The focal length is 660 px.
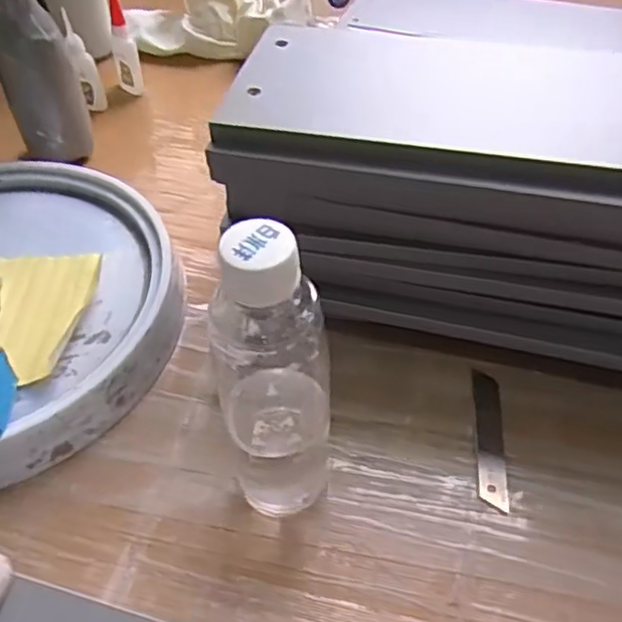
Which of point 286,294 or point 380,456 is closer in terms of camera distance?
point 286,294

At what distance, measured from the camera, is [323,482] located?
398 mm

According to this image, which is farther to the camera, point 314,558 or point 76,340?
point 76,340

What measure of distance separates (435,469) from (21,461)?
0.249 m

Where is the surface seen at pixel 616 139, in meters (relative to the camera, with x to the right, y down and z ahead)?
(0.305, -0.171, 0.662)

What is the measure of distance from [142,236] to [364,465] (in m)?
0.250

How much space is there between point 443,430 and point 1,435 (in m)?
0.267

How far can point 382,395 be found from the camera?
1.480ft

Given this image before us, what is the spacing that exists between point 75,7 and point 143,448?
0.518m

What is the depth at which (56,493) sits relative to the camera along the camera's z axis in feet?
1.300

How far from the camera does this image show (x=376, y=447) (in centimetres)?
41.6

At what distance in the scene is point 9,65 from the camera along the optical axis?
0.550 metres

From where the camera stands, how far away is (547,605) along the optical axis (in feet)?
1.154

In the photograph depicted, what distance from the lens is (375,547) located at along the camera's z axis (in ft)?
1.236

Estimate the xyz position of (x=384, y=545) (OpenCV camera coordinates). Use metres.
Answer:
(0.042, 0.133, 0.377)

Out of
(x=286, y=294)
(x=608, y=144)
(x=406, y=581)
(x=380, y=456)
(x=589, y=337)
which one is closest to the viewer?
(x=286, y=294)

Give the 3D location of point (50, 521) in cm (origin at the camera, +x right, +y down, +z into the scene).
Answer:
(-14.9, 12.1, 38.1)

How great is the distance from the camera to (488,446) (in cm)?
41.3

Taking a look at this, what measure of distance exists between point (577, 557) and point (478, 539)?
0.175 ft

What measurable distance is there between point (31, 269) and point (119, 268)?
6.9 centimetres

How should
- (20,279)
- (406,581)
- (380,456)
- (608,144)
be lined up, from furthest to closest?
(608,144), (20,279), (380,456), (406,581)

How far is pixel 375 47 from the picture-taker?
0.517 metres

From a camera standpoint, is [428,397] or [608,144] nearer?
[428,397]
